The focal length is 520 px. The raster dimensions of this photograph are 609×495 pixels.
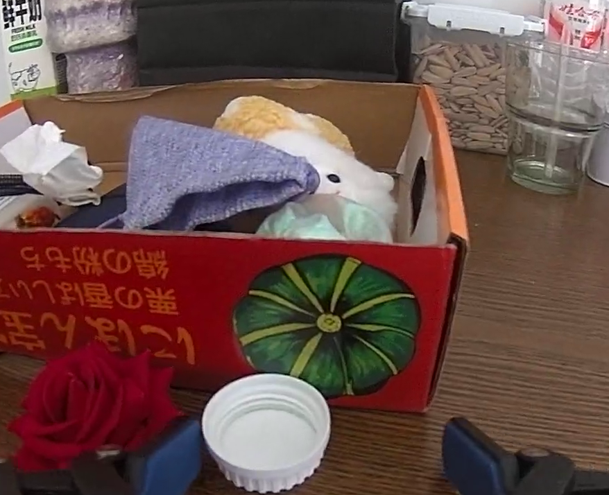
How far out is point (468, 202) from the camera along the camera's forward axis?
34.2 cm

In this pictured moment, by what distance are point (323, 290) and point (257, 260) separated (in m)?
0.02

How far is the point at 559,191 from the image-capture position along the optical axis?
356 millimetres

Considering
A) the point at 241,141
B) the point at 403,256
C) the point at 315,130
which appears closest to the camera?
the point at 403,256

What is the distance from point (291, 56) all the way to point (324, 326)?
1.121 feet

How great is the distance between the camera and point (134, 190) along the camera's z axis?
8.97 inches

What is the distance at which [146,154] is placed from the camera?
0.24 m

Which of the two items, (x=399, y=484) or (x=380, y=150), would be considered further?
(x=380, y=150)

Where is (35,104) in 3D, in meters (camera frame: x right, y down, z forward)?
(-0.225, -0.125, 0.382)

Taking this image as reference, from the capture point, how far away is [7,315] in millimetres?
184

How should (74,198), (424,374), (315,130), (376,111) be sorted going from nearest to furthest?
(424,374)
(74,198)
(315,130)
(376,111)

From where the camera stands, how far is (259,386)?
0.17 metres

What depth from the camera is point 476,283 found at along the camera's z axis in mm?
254

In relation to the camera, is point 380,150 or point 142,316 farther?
point 380,150

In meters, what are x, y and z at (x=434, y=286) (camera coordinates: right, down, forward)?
(0.038, 0.011, 0.147)

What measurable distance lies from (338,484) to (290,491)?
1.6cm

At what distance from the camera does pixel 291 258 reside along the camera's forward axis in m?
0.15

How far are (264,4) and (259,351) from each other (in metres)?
0.36

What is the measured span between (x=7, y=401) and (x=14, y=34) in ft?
1.73

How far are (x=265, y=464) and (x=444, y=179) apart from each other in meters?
0.12

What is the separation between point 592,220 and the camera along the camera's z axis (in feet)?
1.05

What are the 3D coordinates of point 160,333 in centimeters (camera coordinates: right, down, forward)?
(-5.0, 2.9, 17.3)

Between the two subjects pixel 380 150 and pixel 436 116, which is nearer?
pixel 436 116
